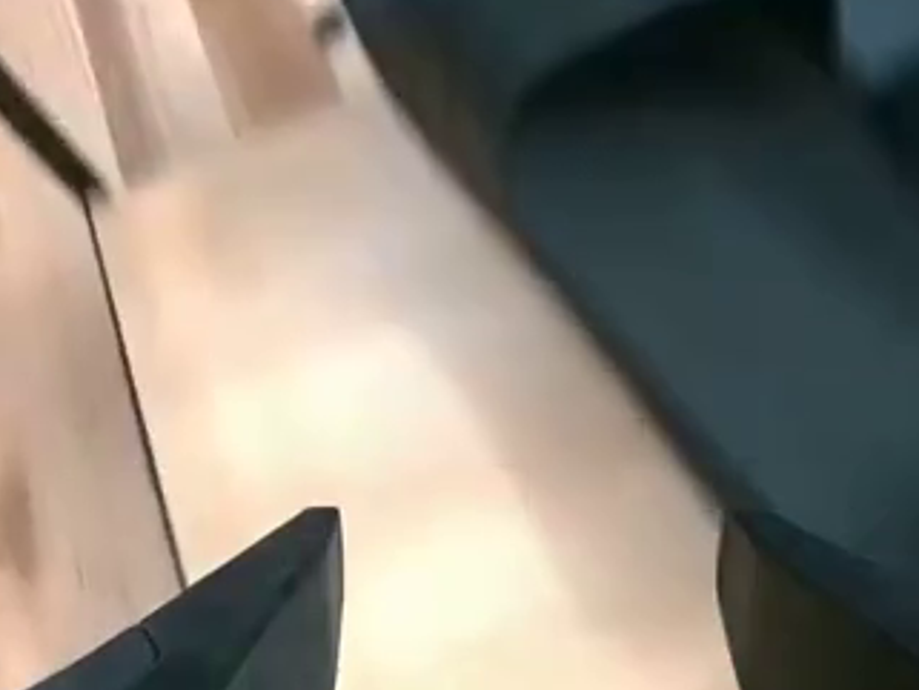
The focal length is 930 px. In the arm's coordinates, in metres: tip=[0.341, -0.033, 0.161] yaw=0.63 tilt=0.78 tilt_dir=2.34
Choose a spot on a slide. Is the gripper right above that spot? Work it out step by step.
Slide: pixel (780, 299)
Where the gripper would land: (575, 667)
Error right in the image: about 0.053 m
Error up in the image: about 0.080 m
Image right, in the arm's axes = (cos(yaw), sin(yaw)) = (cos(0.63), sin(0.63)) = (0.808, 0.589)
Image up, in the arm's axes = (-sin(yaw), cos(yaw)) = (-0.589, 0.808)
Move = error right * image right + error up * image up = 0.053 * (0.808, 0.589) + 0.080 * (-0.589, 0.808) = (-0.004, 0.096) m
Goal = tip + move = (0.341, -0.033) + (-0.004, 0.096) = (0.337, 0.063) m
Length of the move = sqrt((-0.004)^2 + 0.096^2) = 0.096 m
Lined up (within 0.02 m)? 0.096 >= 0.02, so no
